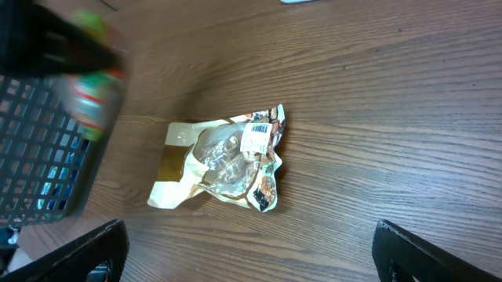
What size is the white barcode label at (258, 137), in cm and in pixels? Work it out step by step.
Physical size ≈ 3.9 cm
Edges: (243, 135), (269, 139)
Size in pixels = √((269 − 243)² + (139 − 135)²) = 26 px
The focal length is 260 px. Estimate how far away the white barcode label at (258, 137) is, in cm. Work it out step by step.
Depth = focal length × physical size / size in pixels = 260 × 3.9 / 26 = 39.0 cm
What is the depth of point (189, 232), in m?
0.42
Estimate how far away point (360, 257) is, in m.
0.28
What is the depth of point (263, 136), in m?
0.35
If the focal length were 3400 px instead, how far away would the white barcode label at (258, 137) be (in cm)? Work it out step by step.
Depth = focal length × physical size / size in pixels = 3400 × 3.9 / 26 = 510.0 cm
